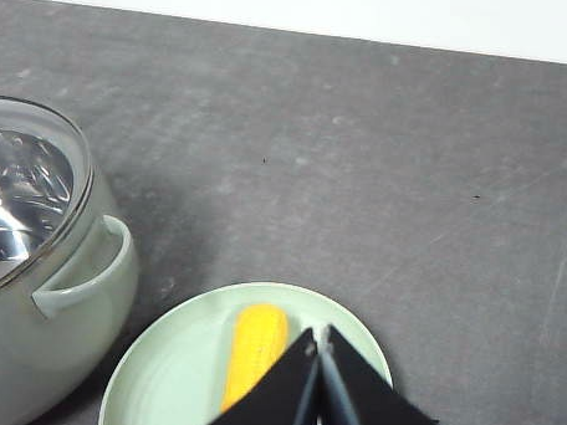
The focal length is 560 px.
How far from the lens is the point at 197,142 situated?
0.639 meters

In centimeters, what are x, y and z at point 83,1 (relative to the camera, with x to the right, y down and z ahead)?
(-31.0, -32.9, 91.7)

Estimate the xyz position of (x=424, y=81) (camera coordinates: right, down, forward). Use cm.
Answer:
(17.8, -16.5, 70.3)

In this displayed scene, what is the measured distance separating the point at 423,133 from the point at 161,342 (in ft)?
1.208

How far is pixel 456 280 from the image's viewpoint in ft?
1.559

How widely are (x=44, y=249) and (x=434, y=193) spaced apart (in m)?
0.364

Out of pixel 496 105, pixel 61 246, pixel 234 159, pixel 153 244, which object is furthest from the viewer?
pixel 496 105

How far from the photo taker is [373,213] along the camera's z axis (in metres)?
0.541

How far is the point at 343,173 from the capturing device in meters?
0.586

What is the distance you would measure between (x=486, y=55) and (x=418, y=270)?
39.7cm

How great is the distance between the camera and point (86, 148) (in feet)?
1.363

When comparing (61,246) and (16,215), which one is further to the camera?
(16,215)

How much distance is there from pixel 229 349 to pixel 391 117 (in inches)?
13.72

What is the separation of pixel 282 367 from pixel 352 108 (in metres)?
0.591

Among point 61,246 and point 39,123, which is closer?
point 61,246

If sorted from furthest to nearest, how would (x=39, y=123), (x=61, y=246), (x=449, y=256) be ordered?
(x=449, y=256) → (x=39, y=123) → (x=61, y=246)

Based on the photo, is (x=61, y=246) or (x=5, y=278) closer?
(x=5, y=278)

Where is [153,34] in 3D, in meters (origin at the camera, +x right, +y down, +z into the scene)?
(-0.184, -0.255, 0.828)

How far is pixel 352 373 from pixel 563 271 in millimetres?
438

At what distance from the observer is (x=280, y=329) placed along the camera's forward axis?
0.412 metres

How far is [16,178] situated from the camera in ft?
1.571

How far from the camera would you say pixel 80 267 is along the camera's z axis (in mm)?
366

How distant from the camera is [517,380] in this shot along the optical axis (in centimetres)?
40.4
